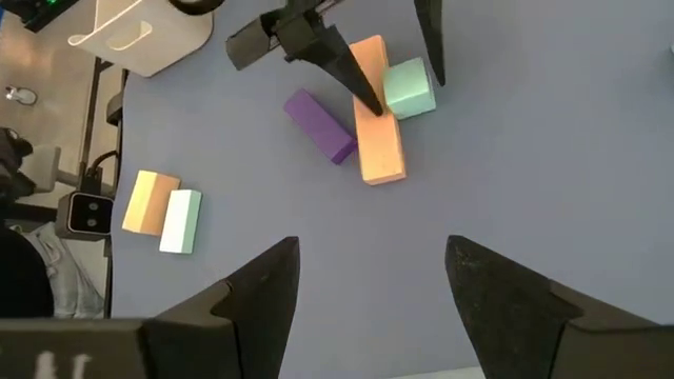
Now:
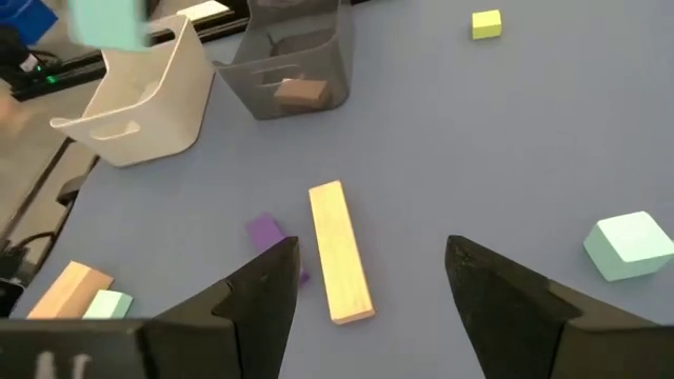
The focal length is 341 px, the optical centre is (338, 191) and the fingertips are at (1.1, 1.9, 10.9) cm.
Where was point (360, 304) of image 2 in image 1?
[390, 168]
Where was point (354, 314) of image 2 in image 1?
[385, 176]
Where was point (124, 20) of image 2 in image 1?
out of view
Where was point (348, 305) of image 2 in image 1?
[378, 168]
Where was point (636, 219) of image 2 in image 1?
out of view
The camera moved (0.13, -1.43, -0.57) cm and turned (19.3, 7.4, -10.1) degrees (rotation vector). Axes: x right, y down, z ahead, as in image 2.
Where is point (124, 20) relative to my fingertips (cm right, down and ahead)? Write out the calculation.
Match in image 1: out of view, so can't triangulate
Depth by eye ≈ 16.5 cm
Right of the camera ≈ -10.5 cm
Down from the camera ≈ -8.4 cm
From the fingertips = (right, down, depth) - fingertips = (-10.5, -8.4, 16.5) - (1.1, 1.9, 10.9) = (-11.6, -10.3, 5.6) cm
Between the fingers? no
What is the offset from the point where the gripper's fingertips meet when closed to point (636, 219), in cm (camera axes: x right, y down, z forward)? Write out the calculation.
Match in image 1: out of view, so can't triangulate
Depth by eye ≈ 20.5 cm
Right of the camera ≈ 18.2 cm
Down from the camera ≈ 1.7 cm
From the fingertips = (right, down, depth) - fingertips = (18.2, 1.7, 20.5) - (1.1, 1.9, 10.9) = (17.1, -0.2, 9.6) cm
Between the fingers? no
